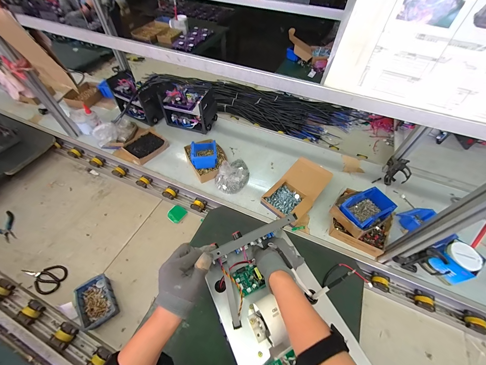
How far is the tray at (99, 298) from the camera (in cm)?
69.4
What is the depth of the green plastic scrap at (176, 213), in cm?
91.2
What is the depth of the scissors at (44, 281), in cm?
74.2
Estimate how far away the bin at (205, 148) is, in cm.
94.5
